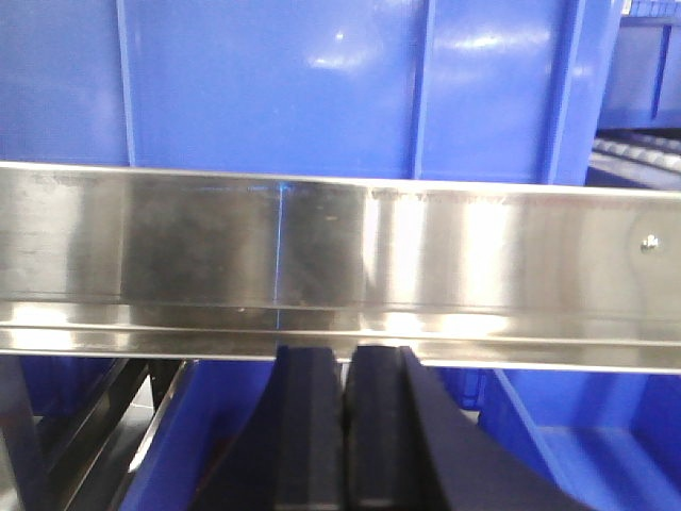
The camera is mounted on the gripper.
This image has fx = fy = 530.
- Using depth, how far is the beams at (319, 245) from the spot at (424, 475)? A rough figure will do.
- Just about 18 cm.
- From where this photo was taken, how far away is the beams at (319, 245)? A rough figure will do.
- It's 25 cm away.
- Out of the spot at (425, 163) and the spot at (297, 465), which is closer in?
- It looks like the spot at (297, 465) is nearer.
- Compute the depth of the spot at (285, 209) in camera coordinates. A rough figure will do.
- Roughly 25 cm.
- How far from the camera would you say the steel beam at (341, 257) is? A rough figure will do.
- The camera is 25 cm from the steel beam at (341, 257).
- Tell me: the spot at (424, 475) or the spot at (350, 143), which is nearer the camera?
- The closer one is the spot at (424, 475).
- How far does the camera sit from the spot at (647, 307)? A rough figure will do.
- Its depth is about 27 cm.
